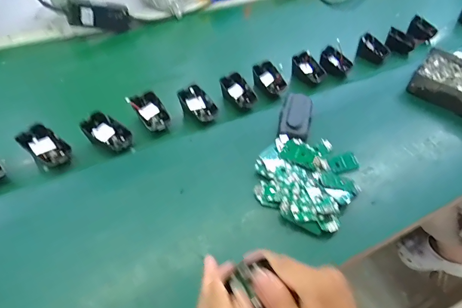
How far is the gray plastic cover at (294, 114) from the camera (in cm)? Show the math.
Endpoints: (300, 93), (291, 138)
Actual span ≈ 7.7 cm
Apparent span = √((300 - 291)² + (138 - 93)²) = 46 px
Focal length ≈ 330 px
Distance = focal length × actual span / apparent span = 330 × 7.7 / 46 = 55.2 cm
